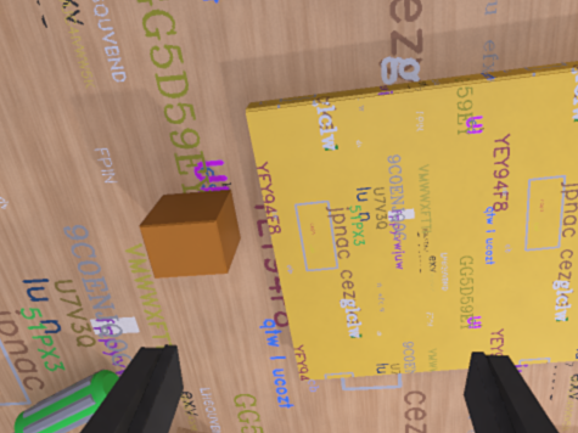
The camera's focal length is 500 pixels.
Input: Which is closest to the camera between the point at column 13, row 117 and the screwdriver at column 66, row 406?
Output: The point at column 13, row 117.
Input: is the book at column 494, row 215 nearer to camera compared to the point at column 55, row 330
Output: Yes.
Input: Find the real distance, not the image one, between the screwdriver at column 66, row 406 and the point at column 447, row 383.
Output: 195 mm.
